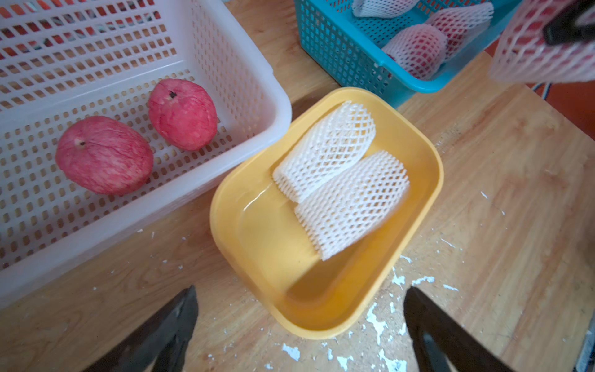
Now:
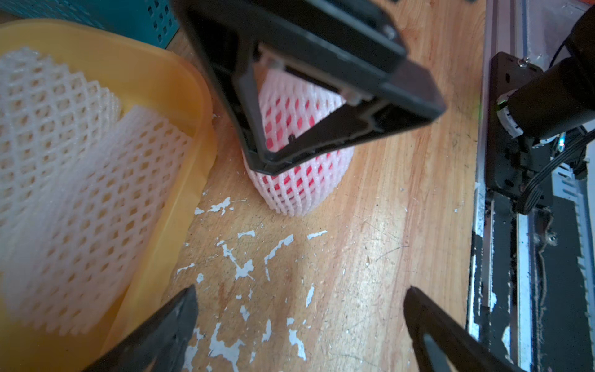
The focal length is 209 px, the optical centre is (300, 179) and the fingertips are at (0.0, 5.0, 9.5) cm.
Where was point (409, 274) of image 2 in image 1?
[512, 361]
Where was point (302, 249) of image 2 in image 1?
[437, 291]
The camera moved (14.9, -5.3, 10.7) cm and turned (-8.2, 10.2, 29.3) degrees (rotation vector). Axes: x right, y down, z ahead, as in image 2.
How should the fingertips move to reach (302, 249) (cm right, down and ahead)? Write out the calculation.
Same point in image 1: (437, 291)
Lens distortion: small
Without the rotation = (437, 291) rotated by (8.2, -10.2, -29.3) degrees = (410, 187)
Parallax in x = 410 − 302 = 108 px
Pixels from centre = 410 − 300 = 110 px
Depth = (focal length × move right − pixels from centre × move ahead) ÷ parallax = (209 × 14.9 − 110 × 10.7) ÷ 108 = (3114.1 − 1177) ÷ 108 = 1937.1 ÷ 108 = 17.9 cm
Right of the camera ≈ 0.2 cm
Down from the camera ≈ 5.6 cm
Offset = (right, down, depth) − fingertips = (0.2, 5.6, 17.9) − (0.0, 5.0, 9.5) = (0.2, 0.6, 8.4) cm
Would closing now pinch that exact spot? no
